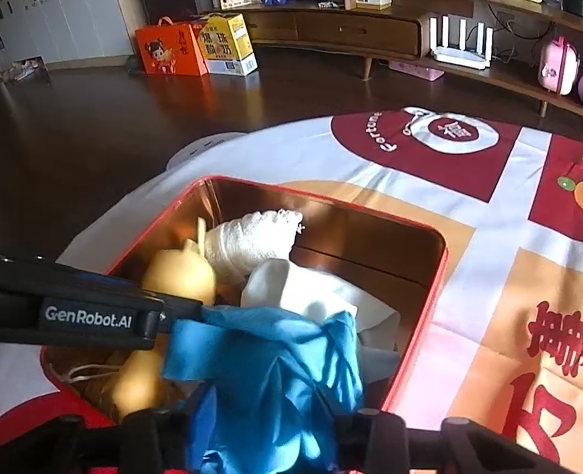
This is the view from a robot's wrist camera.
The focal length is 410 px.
Input: What's the camera's distance to the surface at x=158, y=108? Round it.
Output: The range from the camera to the surface at x=158, y=108 is 188 cm.
Input: Ranking the surface at x=286, y=381 and the surface at x=413, y=91 by distance from the camera, which comes out farther?
Output: Of the surface at x=286, y=381 and the surface at x=413, y=91, the more remote from the camera is the surface at x=413, y=91.
Input: Straight-line distance, the surface at x=177, y=213 to the surface at x=158, y=108? Round it.
Output: A straight line from the surface at x=177, y=213 to the surface at x=158, y=108 would be 180 cm long.
Input: Which object lies further away from the lens, the surface at x=393, y=324 or the surface at x=177, y=213?
Output: Comparing the surface at x=393, y=324 with the surface at x=177, y=213, the object at greater depth is the surface at x=177, y=213.
Input: Which is farther away in this picture, the surface at x=257, y=209 or the surface at x=471, y=437?
Output: As for the surface at x=257, y=209 and the surface at x=471, y=437, the farther away is the surface at x=257, y=209.
